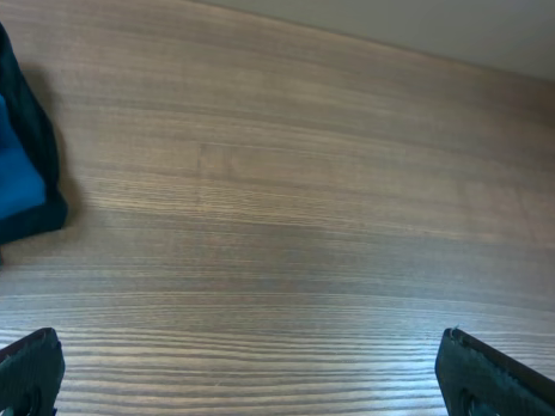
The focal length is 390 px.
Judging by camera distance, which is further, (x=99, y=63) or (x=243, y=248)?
(x=99, y=63)

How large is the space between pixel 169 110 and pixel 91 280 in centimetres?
22.8

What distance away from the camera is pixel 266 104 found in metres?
0.528

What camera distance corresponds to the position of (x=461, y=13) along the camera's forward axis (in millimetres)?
664

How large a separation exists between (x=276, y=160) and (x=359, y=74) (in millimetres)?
250

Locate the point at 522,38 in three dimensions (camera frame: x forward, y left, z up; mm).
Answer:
(721, -438, 304)

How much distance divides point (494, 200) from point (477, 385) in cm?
56.9

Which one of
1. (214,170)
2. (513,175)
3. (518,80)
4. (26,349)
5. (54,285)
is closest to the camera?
(26,349)

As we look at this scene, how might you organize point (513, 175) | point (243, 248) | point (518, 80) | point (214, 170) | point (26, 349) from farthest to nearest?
point (518, 80)
point (513, 175)
point (214, 170)
point (243, 248)
point (26, 349)

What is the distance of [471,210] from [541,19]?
1.308 ft

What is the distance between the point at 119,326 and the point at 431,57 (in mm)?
687

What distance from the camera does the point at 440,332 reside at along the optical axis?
434mm

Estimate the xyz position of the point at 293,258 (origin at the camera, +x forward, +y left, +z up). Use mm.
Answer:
(421, -17, -55)

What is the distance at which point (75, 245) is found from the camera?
0.352 m

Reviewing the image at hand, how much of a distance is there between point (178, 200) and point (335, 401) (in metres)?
0.251

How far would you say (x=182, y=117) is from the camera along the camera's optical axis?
0.470m

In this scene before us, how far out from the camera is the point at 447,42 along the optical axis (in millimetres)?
712

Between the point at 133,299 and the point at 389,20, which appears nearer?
the point at 133,299

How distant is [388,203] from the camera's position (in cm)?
50.7

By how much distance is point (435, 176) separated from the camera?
1.850ft

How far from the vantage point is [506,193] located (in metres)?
0.596

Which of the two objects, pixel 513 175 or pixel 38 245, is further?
pixel 513 175

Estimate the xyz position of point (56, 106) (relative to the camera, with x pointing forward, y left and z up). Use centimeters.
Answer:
(42.0, 24.8, 11.4)
